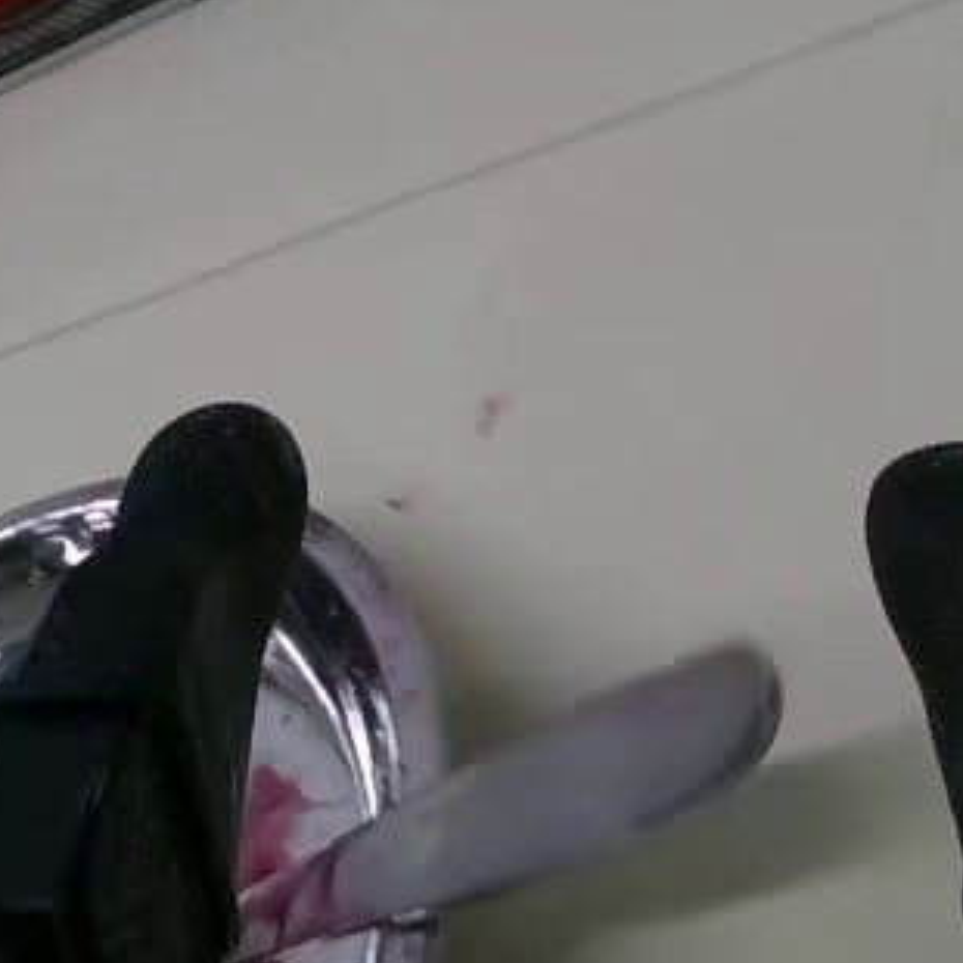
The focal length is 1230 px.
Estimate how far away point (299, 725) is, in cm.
16.0
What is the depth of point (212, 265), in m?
0.291
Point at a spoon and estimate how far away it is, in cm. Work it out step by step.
Pixel: (430, 858)
Opposite edges: (469, 764), (532, 881)
Size in pixels = sqrt((532 - 469)**2 + (881 - 764)**2) = 133 px
Physical size ~ 1.3 cm
Depth = focal length * physical size / size in pixels = 1230 * 1.3 / 133 = 12.0 cm
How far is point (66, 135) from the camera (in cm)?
38.3
